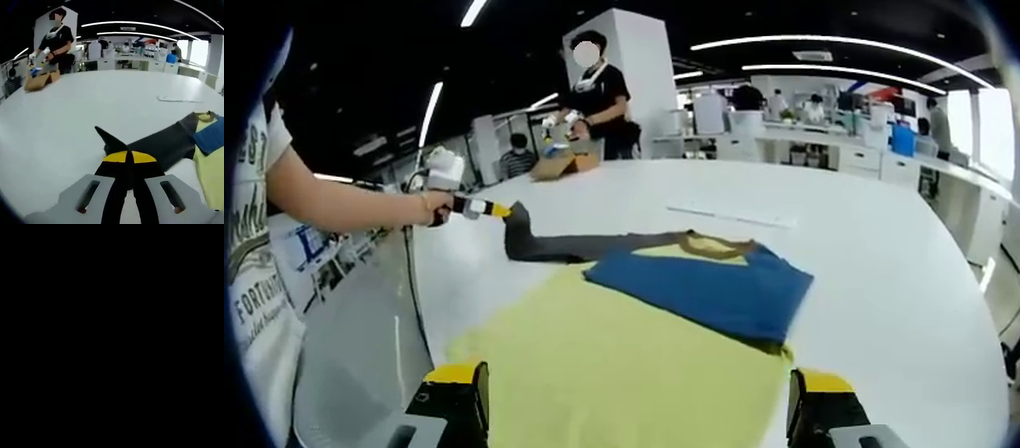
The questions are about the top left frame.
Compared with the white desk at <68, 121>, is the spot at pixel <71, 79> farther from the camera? Yes.
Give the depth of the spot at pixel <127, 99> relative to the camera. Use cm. 43.4
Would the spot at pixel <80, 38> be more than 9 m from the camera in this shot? No.
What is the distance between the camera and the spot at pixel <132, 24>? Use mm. 3863
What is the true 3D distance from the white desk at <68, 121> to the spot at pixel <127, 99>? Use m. 0.265
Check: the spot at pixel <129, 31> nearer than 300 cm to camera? No.
